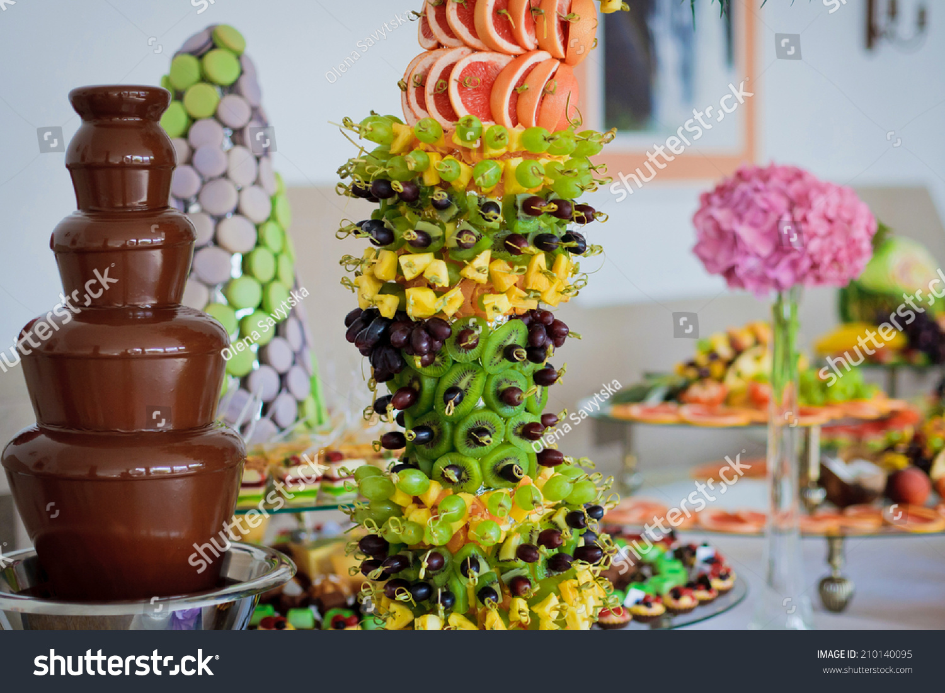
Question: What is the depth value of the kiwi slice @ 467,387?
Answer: 112 cm

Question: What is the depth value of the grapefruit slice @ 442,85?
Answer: 114 cm

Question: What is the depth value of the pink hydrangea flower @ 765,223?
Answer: 173 cm

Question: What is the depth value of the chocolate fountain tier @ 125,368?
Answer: 115 cm

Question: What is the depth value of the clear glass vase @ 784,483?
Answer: 172 cm

